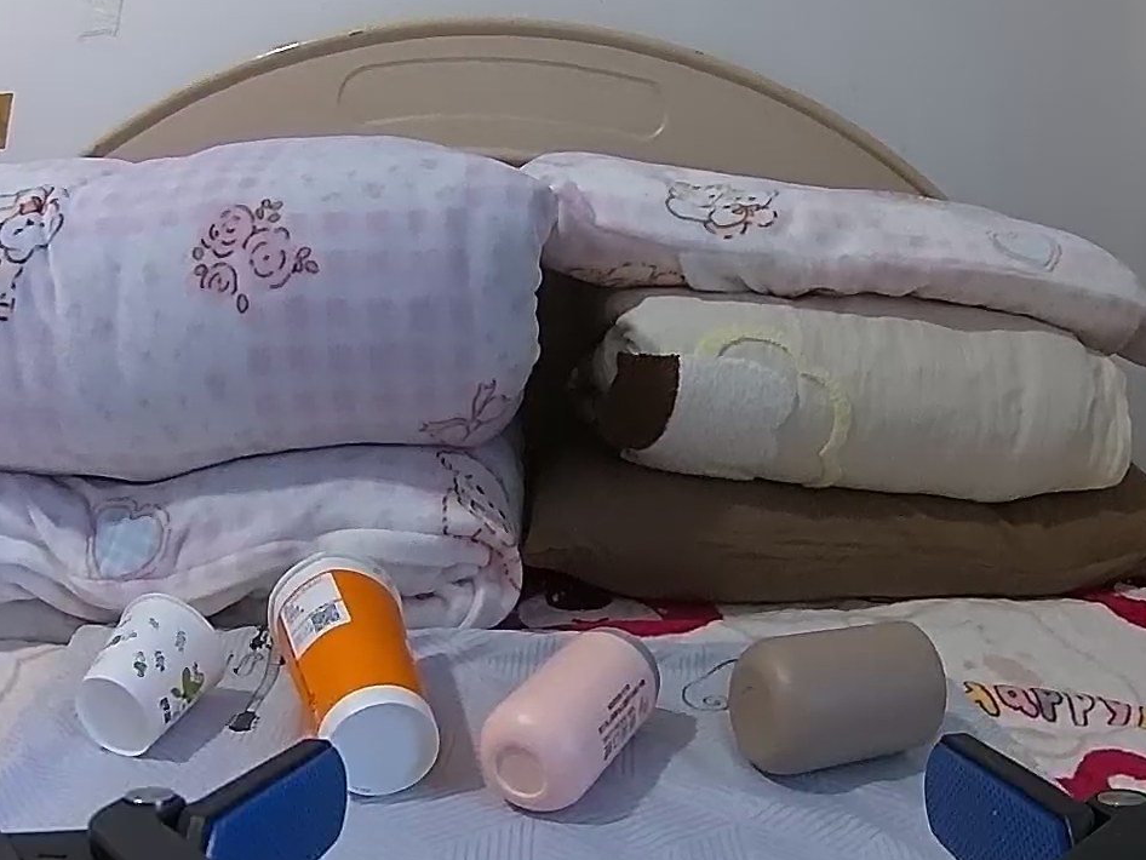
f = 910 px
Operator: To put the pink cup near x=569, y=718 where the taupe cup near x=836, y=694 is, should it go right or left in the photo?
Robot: right
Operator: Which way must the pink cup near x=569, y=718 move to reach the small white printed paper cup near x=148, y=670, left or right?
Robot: left
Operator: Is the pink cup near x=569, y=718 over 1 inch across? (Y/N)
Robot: Y
